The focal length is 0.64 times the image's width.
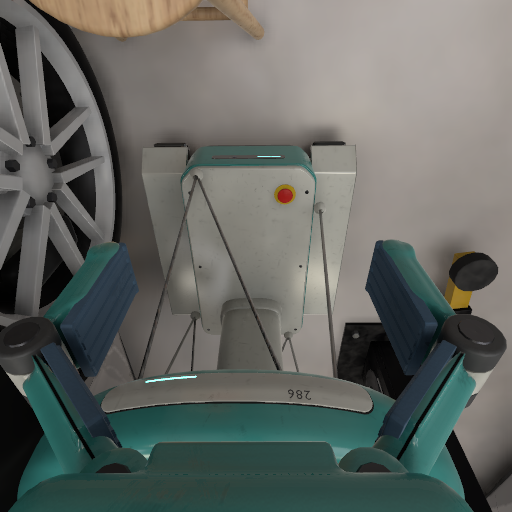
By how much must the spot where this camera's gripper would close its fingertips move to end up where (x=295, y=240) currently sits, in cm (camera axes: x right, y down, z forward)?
(9.7, -4.1, 66.7)

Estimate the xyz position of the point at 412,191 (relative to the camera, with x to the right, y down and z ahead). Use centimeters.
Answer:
(45.3, -18.7, 96.3)

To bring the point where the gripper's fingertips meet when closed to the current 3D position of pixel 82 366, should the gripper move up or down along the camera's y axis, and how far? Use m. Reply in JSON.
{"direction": "down", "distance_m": 0.031}

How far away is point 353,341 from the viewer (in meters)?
1.316

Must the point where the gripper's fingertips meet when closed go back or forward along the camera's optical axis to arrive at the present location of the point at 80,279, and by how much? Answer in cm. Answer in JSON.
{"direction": "back", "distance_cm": 2.7}

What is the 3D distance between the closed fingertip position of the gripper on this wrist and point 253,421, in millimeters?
217

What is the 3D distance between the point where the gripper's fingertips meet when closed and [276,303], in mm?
787

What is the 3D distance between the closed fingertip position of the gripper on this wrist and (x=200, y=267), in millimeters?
730

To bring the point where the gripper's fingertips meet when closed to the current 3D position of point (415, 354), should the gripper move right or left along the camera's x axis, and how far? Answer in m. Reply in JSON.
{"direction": "right", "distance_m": 0.050}

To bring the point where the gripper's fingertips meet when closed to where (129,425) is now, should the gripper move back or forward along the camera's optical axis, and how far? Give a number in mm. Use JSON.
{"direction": "forward", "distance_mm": 171}

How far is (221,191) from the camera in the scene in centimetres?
73.1

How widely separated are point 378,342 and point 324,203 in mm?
747

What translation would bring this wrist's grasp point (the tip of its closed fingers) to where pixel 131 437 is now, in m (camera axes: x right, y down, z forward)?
(-0.110, 0.160, 0.163)

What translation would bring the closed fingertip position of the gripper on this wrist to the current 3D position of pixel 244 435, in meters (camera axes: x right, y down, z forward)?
(-0.008, 0.154, 0.155)

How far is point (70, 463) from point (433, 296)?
0.103m

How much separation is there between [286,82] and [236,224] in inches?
14.38

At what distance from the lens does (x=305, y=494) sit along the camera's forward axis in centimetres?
4.8

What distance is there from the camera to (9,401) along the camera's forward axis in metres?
0.440

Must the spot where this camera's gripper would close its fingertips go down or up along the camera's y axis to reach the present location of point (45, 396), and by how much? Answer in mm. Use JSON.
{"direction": "down", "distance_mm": 31}

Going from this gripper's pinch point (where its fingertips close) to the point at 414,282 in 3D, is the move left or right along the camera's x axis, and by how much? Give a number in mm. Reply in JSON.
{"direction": "right", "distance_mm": 53}
